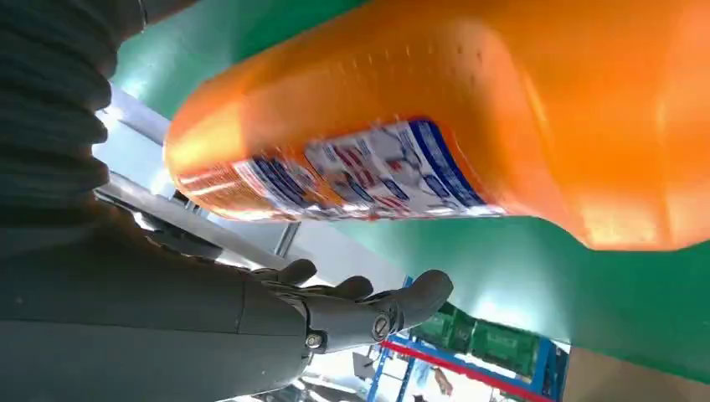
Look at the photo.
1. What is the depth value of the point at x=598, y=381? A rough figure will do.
Its depth is about 50 centimetres.
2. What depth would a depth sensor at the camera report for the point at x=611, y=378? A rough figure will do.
The depth is 50 centimetres.
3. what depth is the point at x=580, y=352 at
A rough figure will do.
The point at x=580, y=352 sits about 53 centimetres away.
